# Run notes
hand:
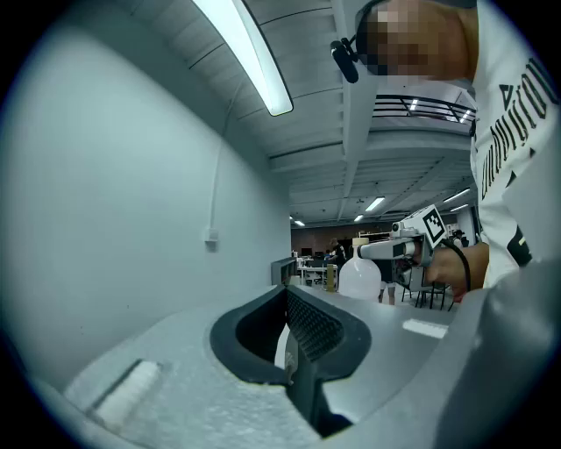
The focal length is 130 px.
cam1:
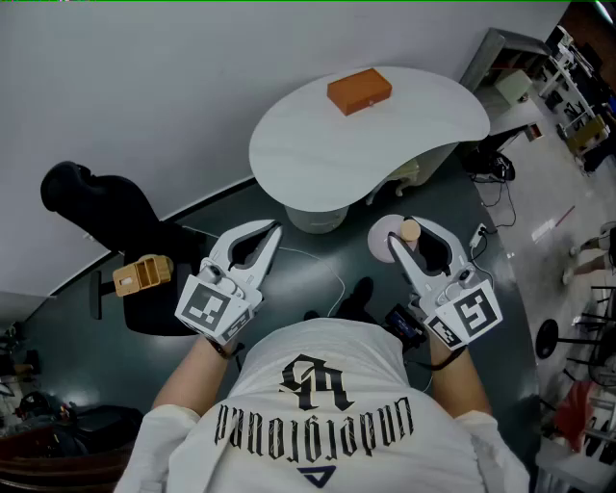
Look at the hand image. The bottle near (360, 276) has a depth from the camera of 0.20 m.
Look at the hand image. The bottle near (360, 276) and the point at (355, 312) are 0.17 m apart.
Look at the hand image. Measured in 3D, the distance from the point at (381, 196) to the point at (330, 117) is 2.35 m.
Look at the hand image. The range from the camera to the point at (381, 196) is 2.64 m.
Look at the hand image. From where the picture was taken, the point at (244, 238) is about 1.27 m away.
